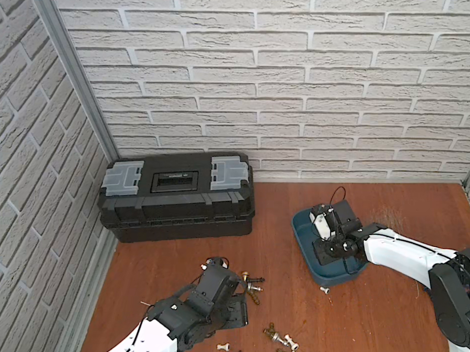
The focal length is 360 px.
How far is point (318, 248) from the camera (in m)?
0.895
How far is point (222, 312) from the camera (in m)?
0.682
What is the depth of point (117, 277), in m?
1.004
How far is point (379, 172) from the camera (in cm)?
125.4
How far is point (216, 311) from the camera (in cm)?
66.1
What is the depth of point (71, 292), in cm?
96.7
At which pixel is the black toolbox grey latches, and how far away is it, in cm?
(192, 194), 95.5 cm
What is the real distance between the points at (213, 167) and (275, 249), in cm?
29.5
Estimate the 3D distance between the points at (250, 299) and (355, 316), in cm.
27.5
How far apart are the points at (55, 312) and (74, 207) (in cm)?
27.2
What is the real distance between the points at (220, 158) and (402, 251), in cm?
60.4
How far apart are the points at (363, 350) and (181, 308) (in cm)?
50.1
